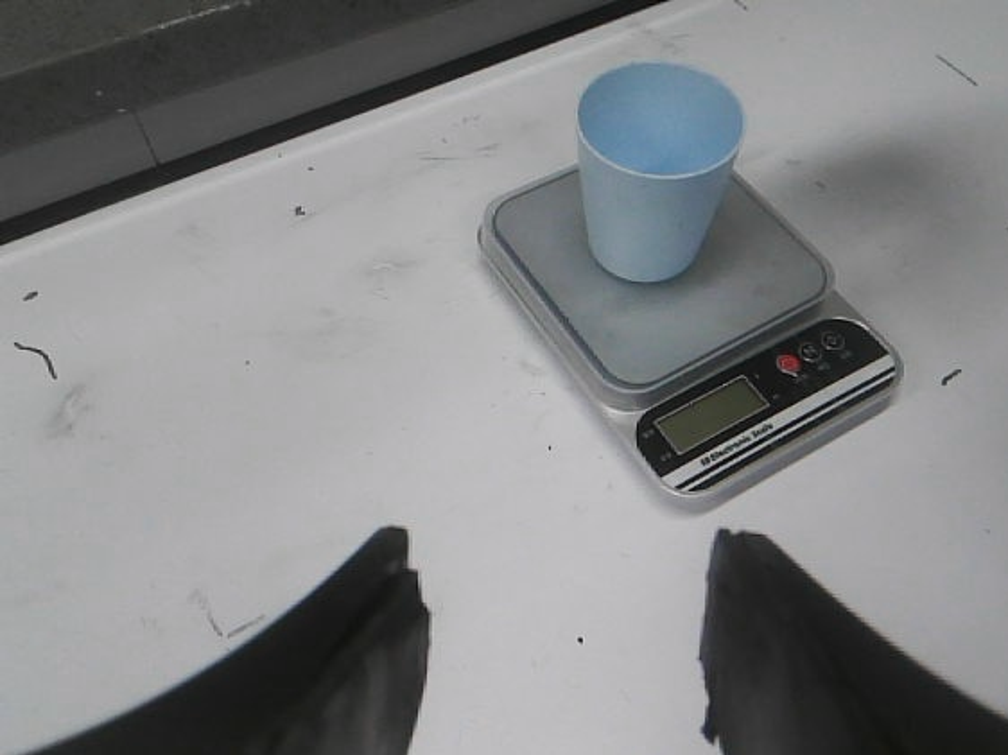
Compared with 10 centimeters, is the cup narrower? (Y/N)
Y
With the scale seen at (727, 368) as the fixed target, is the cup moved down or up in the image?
Down
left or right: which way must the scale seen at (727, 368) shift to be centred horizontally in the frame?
Left
